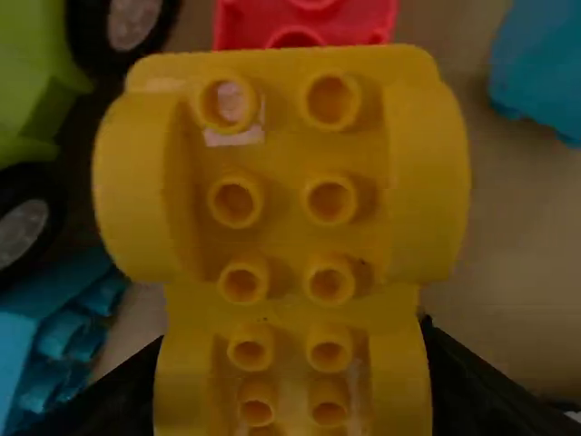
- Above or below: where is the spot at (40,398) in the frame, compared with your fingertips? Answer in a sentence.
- In the frame, the spot at (40,398) is below the fingertips.
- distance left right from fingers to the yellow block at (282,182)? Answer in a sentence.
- Relative to the jaws, the side-to-side position of the yellow block at (282,182) is 0.3 cm left.
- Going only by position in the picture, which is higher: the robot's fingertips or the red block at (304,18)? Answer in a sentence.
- In the picture, the red block at (304,18) appears higher than the robot's fingertips.
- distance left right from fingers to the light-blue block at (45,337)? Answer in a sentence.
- Relative to the jaws, the side-to-side position of the light-blue block at (45,337) is 5.4 cm left.
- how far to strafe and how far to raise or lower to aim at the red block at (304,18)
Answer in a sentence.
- Before approaching the red block at (304,18), the arm must first move 0.1 cm right and 7.8 cm up.
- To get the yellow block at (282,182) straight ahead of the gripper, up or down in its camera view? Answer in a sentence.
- Judging by the wrist camera, the tool tip reaches alignment with the yellow block at (282,182) by moving up.
